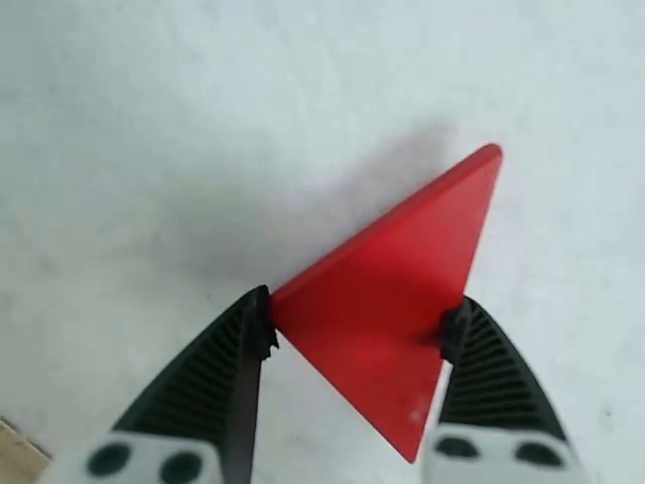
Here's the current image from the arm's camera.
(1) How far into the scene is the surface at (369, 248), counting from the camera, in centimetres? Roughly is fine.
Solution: Approx. 11 centimetres
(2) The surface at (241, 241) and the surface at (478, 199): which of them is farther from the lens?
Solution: The surface at (241, 241)
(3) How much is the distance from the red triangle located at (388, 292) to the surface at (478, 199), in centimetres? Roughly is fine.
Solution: Approx. 3 centimetres
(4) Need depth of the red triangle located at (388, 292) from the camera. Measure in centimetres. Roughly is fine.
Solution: Approx. 12 centimetres
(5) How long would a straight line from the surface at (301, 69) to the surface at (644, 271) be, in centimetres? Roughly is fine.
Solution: Approx. 11 centimetres
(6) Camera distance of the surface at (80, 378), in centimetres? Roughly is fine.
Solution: Approx. 17 centimetres
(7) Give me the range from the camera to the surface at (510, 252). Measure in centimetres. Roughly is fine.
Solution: Approx. 13 centimetres
